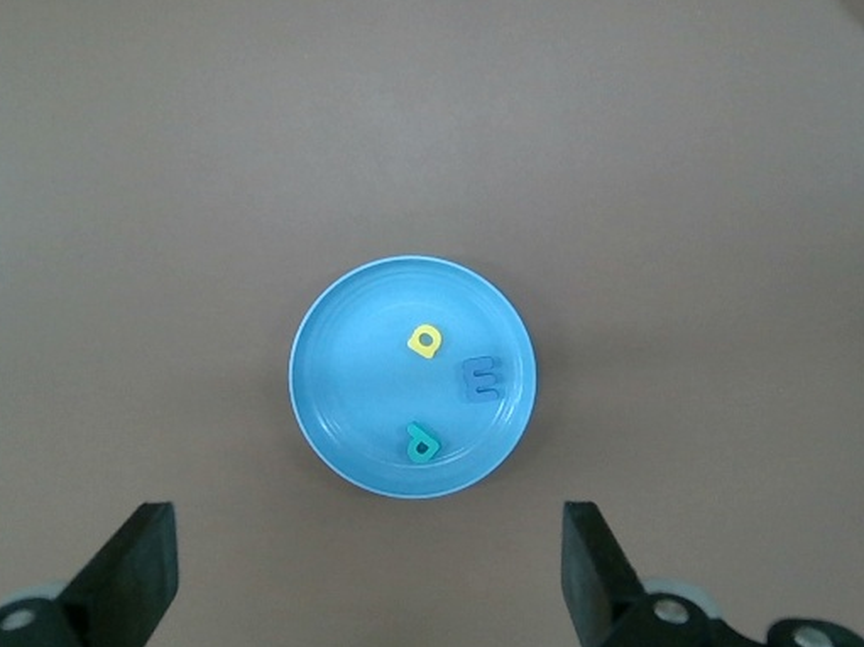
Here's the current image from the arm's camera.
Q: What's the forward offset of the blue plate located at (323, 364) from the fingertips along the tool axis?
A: 37 centimeters
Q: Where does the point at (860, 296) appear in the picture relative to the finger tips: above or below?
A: above
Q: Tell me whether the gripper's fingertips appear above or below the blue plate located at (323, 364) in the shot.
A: below
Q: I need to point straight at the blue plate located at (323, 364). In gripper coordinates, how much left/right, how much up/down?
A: left 6 centimeters / down 5 centimeters
